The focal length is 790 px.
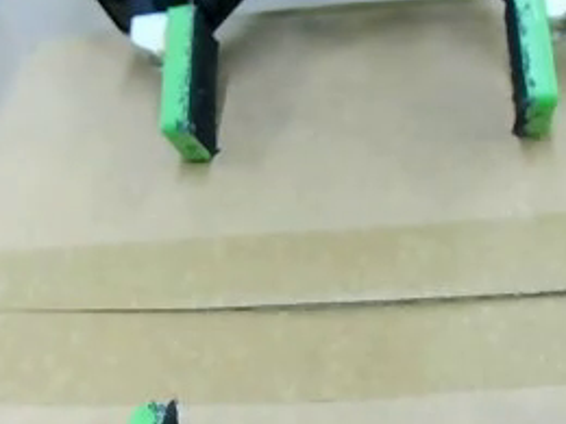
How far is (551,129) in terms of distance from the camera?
20.3 centimetres

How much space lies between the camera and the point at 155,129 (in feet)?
0.756

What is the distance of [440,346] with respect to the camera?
0.166 m

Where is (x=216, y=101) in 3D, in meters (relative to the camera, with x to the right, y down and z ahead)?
(-0.020, -0.033, 0.235)

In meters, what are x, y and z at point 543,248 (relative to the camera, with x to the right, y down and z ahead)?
(0.060, 0.009, 0.177)

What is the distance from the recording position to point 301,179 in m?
0.208

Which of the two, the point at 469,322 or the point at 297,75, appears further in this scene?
the point at 297,75

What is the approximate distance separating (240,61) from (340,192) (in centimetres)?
6.7

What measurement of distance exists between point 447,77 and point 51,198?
0.391ft

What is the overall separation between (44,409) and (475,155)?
0.125 m

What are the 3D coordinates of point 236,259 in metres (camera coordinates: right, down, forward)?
(-0.012, 0.012, 0.193)

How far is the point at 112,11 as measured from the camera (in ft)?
0.742

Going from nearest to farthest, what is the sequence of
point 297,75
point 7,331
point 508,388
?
point 508,388
point 7,331
point 297,75

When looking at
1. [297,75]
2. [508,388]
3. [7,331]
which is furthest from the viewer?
[297,75]

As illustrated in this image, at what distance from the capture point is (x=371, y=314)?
0.575 feet

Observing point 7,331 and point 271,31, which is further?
point 271,31

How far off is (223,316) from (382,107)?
0.257 feet

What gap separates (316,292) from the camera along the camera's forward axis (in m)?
0.180

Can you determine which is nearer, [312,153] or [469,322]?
[469,322]

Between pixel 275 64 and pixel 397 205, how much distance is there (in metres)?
0.071

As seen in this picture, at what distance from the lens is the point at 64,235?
20.8 cm

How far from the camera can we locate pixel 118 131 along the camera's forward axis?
0.765 ft

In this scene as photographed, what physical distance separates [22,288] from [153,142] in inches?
2.26
